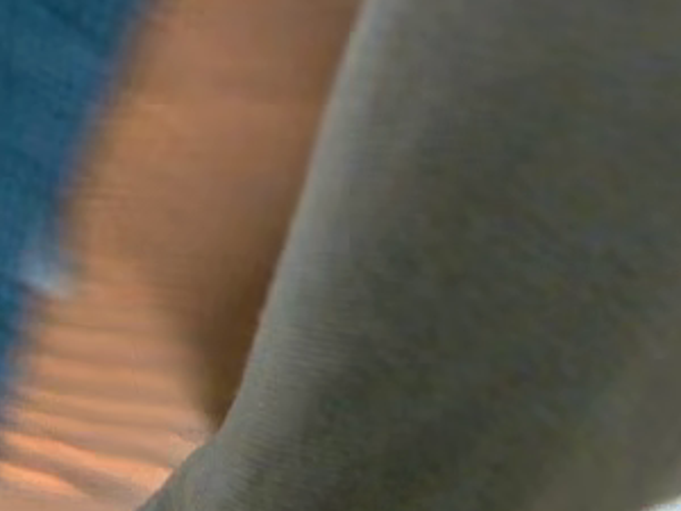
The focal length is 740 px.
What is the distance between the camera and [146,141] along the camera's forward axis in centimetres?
25.8

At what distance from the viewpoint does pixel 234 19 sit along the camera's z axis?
25.6 centimetres

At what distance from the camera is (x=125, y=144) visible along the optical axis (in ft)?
0.848

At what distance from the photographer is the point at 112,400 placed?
25.4 centimetres

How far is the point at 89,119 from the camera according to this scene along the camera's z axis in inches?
9.95

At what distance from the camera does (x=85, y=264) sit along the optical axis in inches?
10.15

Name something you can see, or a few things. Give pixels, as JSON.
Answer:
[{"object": "khaki cloth", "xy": [568, 248]}]

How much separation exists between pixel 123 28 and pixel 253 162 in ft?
0.212

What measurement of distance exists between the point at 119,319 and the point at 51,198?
0.049m

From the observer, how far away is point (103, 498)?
25.3cm

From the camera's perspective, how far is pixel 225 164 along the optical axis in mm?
254

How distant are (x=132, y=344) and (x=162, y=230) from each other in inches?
1.65

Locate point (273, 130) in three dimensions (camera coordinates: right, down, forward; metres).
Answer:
(-0.023, -0.042, 0.252)

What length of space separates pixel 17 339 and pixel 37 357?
0.033 ft

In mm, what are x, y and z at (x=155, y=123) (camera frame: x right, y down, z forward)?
(-66, -47, 258)
